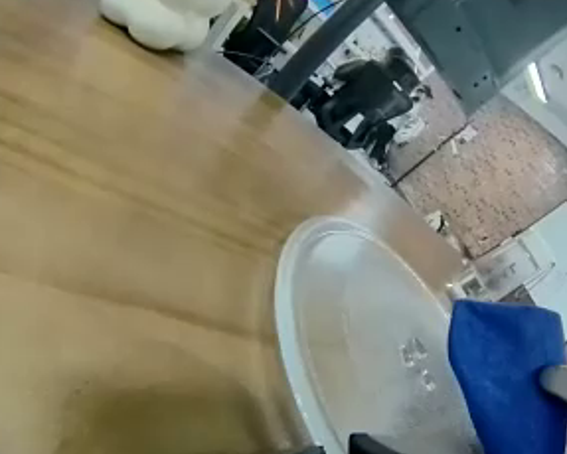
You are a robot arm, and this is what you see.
camera-to-spot at (x=168, y=316) distance = 11 cm
farther item, the spot at (x=344, y=198) vs the spot at (x=496, y=184) = the spot at (x=496, y=184)
3D distance between the spot at (x=443, y=105) and the spot at (x=283, y=393) = 498 cm
the spot at (x=309, y=293) vs the spot at (x=147, y=227) closest = the spot at (x=147, y=227)
sensor-to-spot at (x=443, y=105) distance = 407 cm
viewer distance to the spot at (x=283, y=393) = 11 cm
